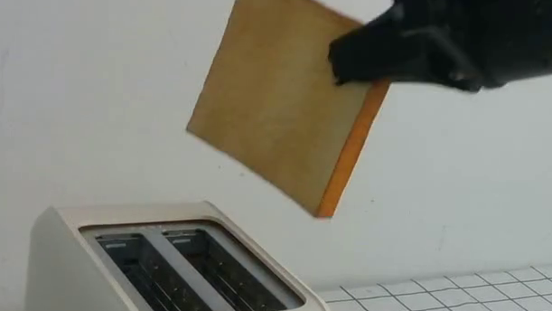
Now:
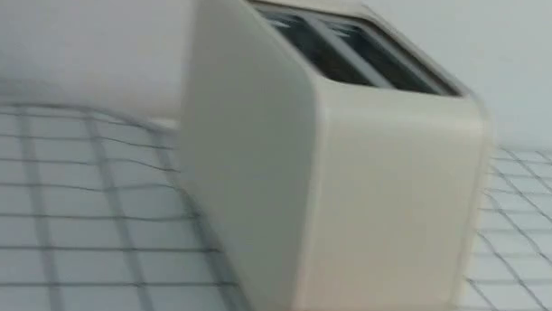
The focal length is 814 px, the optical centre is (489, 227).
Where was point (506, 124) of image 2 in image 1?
[375, 256]
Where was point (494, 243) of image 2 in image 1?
out of view
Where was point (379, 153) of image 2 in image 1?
out of view
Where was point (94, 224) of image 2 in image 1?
out of view
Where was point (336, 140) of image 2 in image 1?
out of view
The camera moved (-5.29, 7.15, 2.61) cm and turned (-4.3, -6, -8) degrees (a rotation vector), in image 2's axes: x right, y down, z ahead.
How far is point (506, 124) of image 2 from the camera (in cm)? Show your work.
Same point in image 1: (375, 256)
Lens distortion: small
Without the rotation = (375, 256) rotated by (4.3, 6, 8) degrees = (462, 185)
Parallax in y = 185 - 124 = 61 px
Pixels from centre = 185 - 227 = -42 px
Depth = (focal length · move down - pixels from centre · move ahead) / parallax = (814 · 7.15 - (-42) · 2.61) / 61 = (5820.1 - (-109.62)) / 61 = 5929.72 / 61 = 97.2 cm
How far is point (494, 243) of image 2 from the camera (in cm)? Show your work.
Same point in image 1: out of view, so can't triangulate
Depth ≈ 68.5 cm
